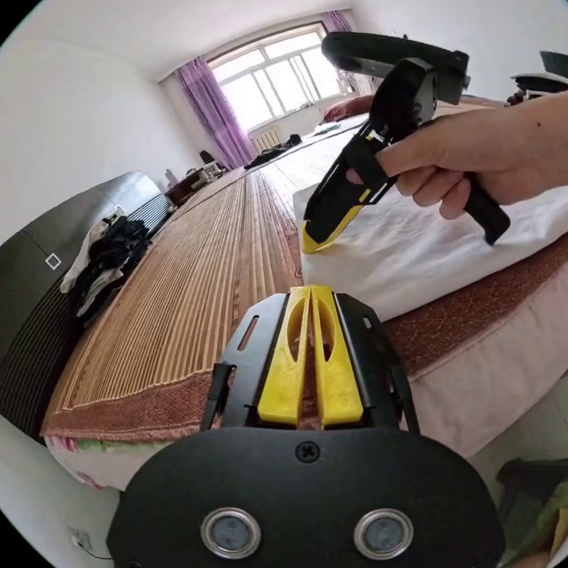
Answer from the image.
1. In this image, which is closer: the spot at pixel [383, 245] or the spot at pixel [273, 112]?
the spot at pixel [383, 245]
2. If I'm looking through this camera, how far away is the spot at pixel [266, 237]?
445 millimetres
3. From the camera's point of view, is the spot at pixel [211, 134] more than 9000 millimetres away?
no
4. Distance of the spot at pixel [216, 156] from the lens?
4405 millimetres
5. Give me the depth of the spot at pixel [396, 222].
265 millimetres
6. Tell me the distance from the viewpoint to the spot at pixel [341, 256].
264 millimetres
